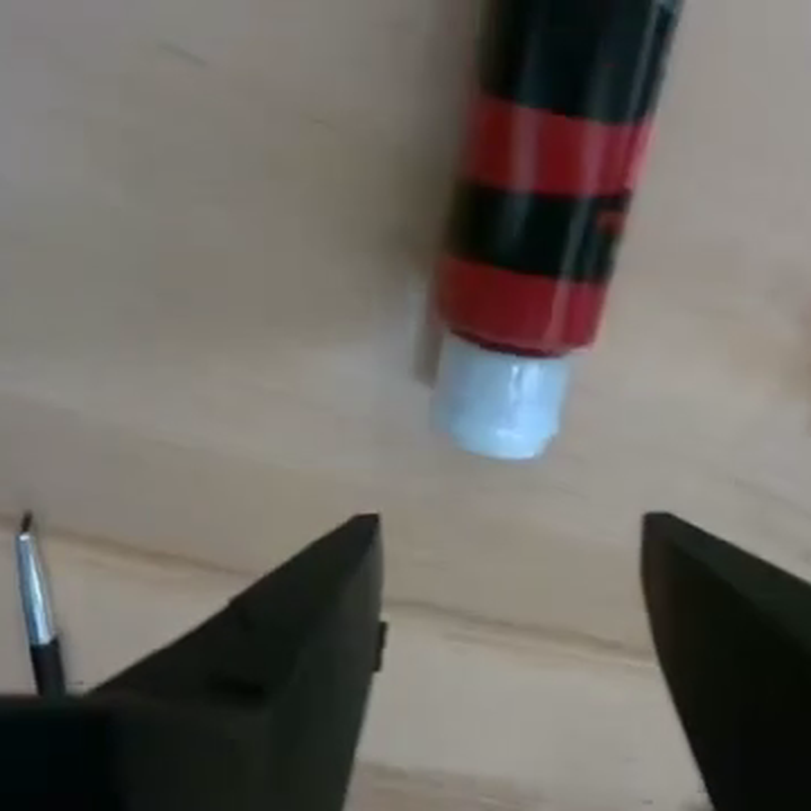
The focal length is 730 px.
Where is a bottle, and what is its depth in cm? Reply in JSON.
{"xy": [571, 59], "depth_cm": 12.1}
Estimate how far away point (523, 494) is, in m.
0.186
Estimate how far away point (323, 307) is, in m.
0.160
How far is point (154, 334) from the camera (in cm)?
15.8
